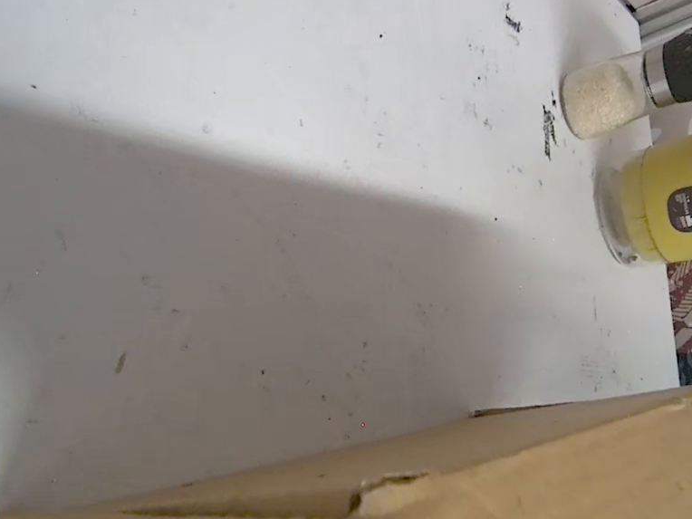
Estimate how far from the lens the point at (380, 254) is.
Approximately 35.9 cm.
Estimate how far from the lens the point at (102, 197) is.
Approximately 24.7 cm.
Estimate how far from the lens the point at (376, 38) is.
Approximately 38.9 cm.
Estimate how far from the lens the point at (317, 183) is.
Approximately 33.1 cm.
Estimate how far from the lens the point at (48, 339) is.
Approximately 22.3 cm.
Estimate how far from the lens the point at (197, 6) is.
Approximately 29.4 cm.
